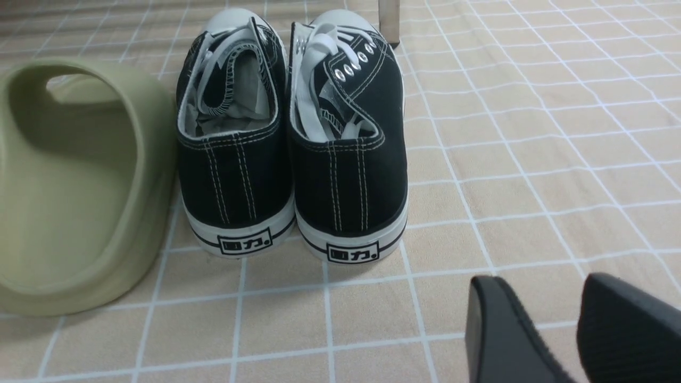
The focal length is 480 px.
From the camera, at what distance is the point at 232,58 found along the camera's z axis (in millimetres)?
289

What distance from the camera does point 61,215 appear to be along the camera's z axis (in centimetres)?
30.0

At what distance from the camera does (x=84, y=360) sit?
0.25 m

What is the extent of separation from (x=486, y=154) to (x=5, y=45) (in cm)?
53.7

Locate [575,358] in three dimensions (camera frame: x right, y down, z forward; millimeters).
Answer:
(116, 80, 238)

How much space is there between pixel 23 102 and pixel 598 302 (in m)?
0.36

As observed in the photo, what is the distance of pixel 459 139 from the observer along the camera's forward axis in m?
0.37

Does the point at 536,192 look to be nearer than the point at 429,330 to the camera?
No

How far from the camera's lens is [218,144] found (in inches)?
9.73

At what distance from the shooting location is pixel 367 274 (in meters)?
0.28

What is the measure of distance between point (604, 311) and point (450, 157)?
10.03 inches

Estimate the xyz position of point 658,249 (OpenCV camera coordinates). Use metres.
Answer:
(0.187, 0.032, 0.285)

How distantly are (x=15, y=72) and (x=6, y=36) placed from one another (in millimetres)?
320

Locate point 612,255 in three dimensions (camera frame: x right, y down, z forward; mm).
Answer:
(159, 35, 283)

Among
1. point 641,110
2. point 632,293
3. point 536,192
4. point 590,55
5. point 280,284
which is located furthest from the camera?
point 590,55

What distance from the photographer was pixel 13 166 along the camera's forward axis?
0.992 feet

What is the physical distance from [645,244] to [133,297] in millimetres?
301

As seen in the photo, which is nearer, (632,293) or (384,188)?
(632,293)

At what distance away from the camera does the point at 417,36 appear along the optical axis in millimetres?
509

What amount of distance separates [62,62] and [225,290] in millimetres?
187

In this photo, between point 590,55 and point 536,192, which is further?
point 590,55

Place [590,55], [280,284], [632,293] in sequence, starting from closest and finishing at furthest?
[632,293], [280,284], [590,55]

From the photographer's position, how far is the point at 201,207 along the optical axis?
0.27 metres
